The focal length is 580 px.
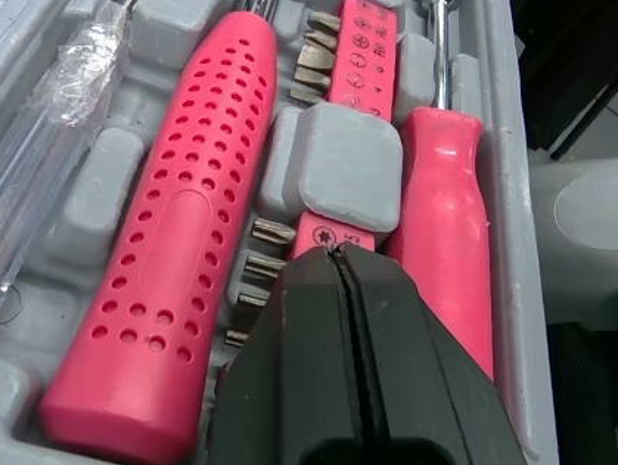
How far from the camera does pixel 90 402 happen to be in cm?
8.6

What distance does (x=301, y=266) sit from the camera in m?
0.09

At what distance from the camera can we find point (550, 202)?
12.14 inches

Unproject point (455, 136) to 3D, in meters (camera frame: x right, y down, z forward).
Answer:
(0.035, -0.023, 0.142)

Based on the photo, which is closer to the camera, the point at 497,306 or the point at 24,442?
the point at 24,442

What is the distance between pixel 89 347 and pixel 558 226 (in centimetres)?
26.3

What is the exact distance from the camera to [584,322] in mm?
299

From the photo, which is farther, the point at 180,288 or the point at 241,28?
the point at 241,28

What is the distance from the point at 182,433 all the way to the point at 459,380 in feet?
0.15

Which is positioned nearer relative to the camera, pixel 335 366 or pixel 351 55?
pixel 335 366

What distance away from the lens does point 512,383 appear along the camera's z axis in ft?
0.36

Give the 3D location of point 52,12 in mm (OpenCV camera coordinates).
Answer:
(-56, -47, 122)

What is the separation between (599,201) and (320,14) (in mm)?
198

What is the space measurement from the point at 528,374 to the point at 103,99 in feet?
0.33

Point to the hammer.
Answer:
(189,213)

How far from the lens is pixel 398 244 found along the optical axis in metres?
0.12

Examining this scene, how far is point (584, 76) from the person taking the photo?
80.8 cm

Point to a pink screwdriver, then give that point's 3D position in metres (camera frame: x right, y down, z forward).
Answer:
(444, 213), at (0.029, -0.004, 0.128)

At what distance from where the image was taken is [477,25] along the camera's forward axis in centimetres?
18.2
